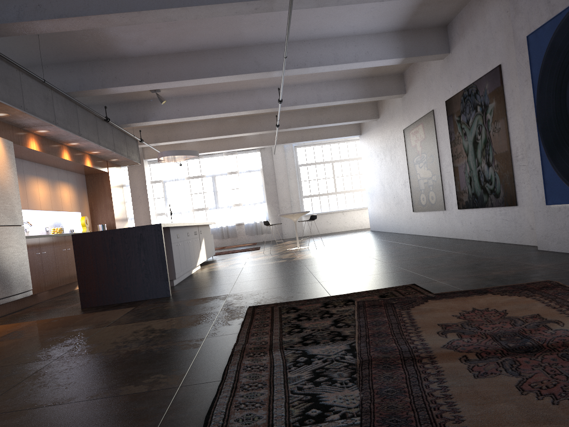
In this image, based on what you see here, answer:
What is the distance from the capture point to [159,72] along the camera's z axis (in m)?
8.67

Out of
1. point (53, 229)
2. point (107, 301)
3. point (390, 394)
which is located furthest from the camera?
point (53, 229)

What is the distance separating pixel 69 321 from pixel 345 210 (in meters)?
15.9

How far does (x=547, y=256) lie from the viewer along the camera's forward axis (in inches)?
227

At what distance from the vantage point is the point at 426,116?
10.7m

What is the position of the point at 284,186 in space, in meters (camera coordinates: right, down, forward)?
(-0.87, -1.54, 20.11)

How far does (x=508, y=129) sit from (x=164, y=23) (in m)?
5.39

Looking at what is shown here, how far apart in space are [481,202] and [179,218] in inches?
550

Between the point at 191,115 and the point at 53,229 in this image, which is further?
the point at 191,115

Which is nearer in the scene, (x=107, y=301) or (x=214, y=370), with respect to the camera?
(x=214, y=370)

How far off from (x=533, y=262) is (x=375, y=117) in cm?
1010

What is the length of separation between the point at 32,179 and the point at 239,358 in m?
7.76

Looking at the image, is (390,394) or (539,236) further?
(539,236)

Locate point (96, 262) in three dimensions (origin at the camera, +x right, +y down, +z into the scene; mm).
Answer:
(-2696, 496, 6347)

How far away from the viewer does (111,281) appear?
6.37m

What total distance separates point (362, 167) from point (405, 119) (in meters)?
8.55

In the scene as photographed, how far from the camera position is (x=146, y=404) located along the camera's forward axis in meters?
2.42

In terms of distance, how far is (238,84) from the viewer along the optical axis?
11.1 meters

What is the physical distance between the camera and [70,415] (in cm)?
240

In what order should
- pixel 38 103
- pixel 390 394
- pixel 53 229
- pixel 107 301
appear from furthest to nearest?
pixel 53 229 > pixel 38 103 > pixel 107 301 > pixel 390 394

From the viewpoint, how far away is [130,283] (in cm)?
638

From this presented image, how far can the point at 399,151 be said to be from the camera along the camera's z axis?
13.1 meters

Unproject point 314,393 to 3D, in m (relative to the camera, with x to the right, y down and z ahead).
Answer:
(0.04, 0.76, 2.21)
